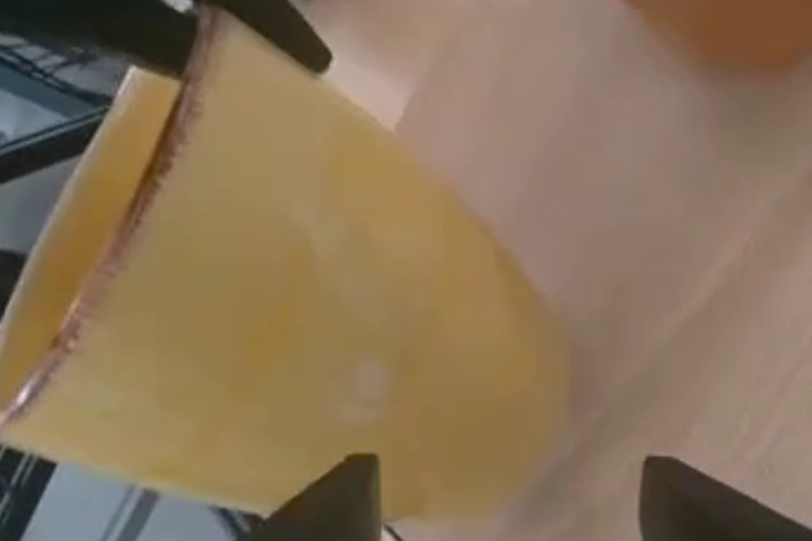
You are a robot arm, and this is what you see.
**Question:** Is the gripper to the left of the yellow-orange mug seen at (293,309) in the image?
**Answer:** no

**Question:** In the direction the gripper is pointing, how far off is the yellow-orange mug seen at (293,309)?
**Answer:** I'd say 2.9 centimetres.

